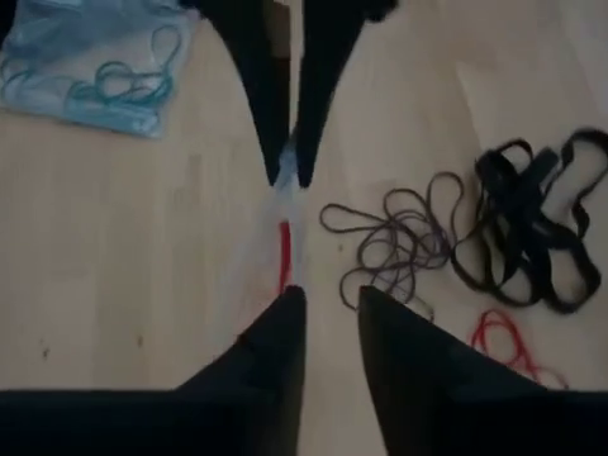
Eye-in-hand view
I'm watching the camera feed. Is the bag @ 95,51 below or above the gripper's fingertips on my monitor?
above

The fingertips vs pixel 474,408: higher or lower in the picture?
higher

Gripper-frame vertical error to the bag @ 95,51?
up by 0.084 meters

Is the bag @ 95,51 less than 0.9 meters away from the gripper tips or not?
yes

